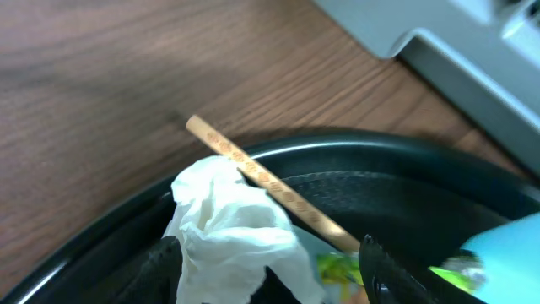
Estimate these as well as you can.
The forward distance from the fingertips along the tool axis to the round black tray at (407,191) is 2.4 in.
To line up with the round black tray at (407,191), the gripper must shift right.
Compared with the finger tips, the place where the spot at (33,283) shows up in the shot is lower.
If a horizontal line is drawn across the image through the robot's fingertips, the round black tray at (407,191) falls above it.
